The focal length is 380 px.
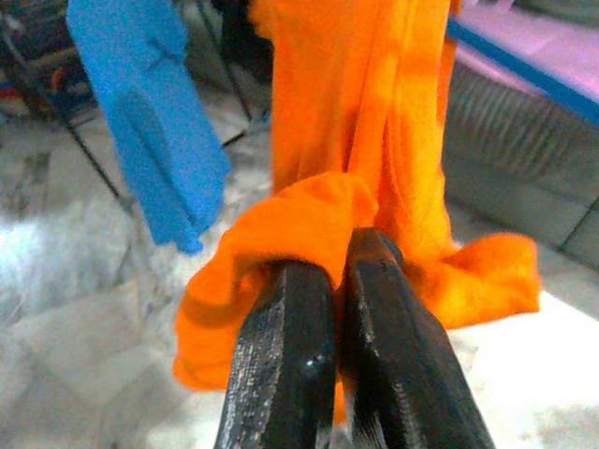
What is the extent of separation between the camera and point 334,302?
0.226 ft

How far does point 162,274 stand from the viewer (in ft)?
3.438

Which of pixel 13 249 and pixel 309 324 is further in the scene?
pixel 13 249

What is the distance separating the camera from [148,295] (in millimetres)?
1006

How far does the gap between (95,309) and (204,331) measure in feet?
3.480

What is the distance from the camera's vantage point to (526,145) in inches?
30.64

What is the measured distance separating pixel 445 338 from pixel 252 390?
0.033m

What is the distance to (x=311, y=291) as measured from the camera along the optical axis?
0.214 feet

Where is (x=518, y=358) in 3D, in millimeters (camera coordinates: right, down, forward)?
(474, 301, 822)

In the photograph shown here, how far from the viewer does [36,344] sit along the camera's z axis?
94.0 cm

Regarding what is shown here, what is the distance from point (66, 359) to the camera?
0.906m

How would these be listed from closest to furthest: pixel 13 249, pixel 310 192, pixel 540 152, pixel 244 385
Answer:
pixel 244 385
pixel 310 192
pixel 540 152
pixel 13 249

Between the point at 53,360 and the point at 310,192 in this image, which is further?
the point at 53,360

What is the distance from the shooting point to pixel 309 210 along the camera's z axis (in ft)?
0.255

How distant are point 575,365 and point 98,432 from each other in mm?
1032

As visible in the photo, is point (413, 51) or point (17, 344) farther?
point (17, 344)

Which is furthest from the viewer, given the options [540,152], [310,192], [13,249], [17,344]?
[13,249]

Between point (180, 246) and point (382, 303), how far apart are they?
0.817m

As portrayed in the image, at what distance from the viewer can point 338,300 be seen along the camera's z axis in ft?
0.228

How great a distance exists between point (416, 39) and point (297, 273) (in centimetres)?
7.7

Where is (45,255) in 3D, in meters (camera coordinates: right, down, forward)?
(-0.778, 0.105, 1.144)

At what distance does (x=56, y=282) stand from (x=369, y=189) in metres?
1.215

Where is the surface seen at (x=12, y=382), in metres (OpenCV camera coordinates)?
(-0.677, 0.377, 0.884)
